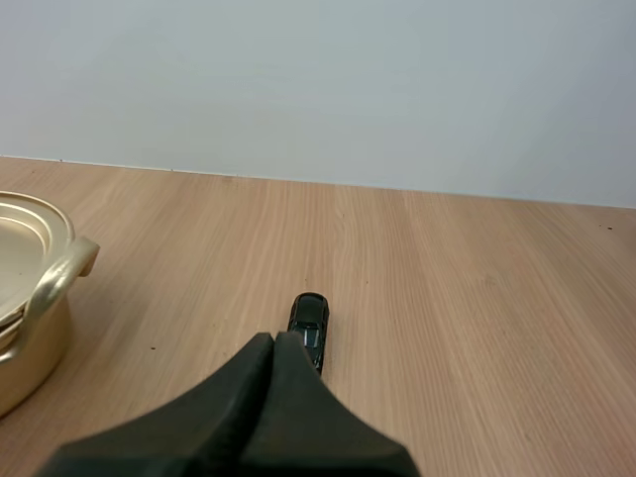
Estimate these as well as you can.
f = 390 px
the point at column 190, row 58 camera distance (meters) ... 0.41
the point at column 500, row 408 depth from viewpoint (meters) ... 0.25
spatial distance the point at column 404, row 29 to the point at column 500, row 408 (meters) ... 0.35
range offset the point at column 426, row 201 behind the point at column 404, row 29 (meters) ... 0.08
more distant of the point at column 396, row 431 / the point at column 119, row 106 ... point at column 119, row 106
distance from camera to the point at column 594, row 115 (meters) ... 0.43
